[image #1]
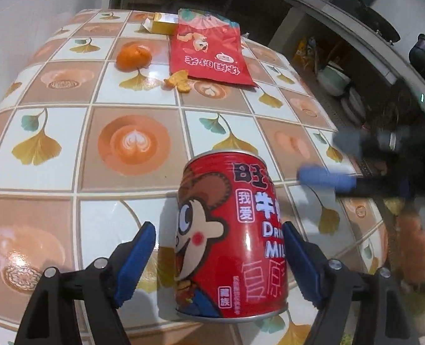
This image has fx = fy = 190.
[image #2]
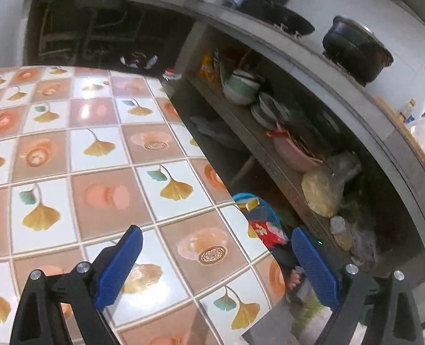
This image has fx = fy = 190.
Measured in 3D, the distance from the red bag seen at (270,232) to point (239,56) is 99.2 centimetres.
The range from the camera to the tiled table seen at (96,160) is 24.0 centimetres.
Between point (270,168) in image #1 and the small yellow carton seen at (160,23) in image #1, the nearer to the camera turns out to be point (270,168) in image #1.
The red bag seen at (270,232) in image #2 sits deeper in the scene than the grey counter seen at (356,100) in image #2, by 28.1 centimetres.
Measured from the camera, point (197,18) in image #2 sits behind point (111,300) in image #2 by 73.4 centimetres.
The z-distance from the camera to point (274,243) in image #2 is 60.6 centimetres.
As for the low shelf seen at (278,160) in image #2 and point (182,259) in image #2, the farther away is the low shelf seen at (278,160) in image #2.
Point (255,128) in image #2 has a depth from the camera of 80.5 centimetres.
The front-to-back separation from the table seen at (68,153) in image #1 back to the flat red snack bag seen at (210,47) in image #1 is 16.5 centimetres.
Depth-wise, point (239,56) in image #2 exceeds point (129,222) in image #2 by 80.8 centimetres.
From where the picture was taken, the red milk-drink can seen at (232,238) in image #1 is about 8.1 centimetres away.
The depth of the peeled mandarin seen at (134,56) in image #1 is 19.4 centimetres.
